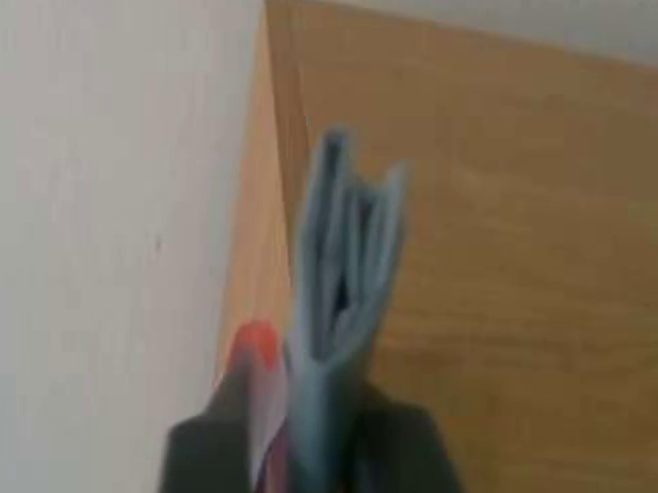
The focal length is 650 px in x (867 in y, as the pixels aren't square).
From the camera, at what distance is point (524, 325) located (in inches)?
8.16

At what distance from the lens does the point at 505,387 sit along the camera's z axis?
18.7cm

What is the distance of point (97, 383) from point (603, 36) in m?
0.405

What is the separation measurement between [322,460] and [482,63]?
0.859 ft

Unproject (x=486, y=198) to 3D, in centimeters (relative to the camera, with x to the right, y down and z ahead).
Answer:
(5.8, -1.3, 25.8)

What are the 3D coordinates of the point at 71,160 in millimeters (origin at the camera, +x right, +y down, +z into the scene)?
(-172, -44, 428)

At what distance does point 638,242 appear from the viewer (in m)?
0.253

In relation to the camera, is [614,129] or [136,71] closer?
[614,129]

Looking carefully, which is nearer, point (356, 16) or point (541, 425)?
point (541, 425)

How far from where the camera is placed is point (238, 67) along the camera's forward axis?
42.2 centimetres

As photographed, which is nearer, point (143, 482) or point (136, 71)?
point (136, 71)

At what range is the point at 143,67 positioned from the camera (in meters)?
0.412

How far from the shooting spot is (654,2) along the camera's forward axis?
45.3 cm

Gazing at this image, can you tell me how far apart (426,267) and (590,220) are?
0.073m

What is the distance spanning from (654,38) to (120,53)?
1.118ft

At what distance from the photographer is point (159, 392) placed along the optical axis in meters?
0.520

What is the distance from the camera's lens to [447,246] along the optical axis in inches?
9.13

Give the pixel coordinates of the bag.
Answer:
(344, 246)
